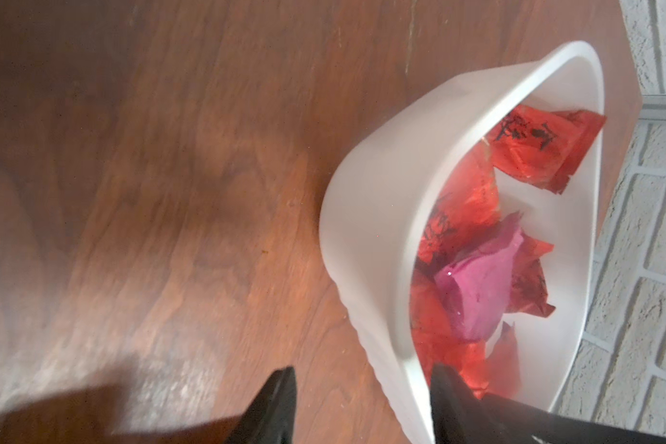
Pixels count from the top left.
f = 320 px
> What is the distance that the fingertips are from the red bag @ (464, 215), in cm?
9.6 cm
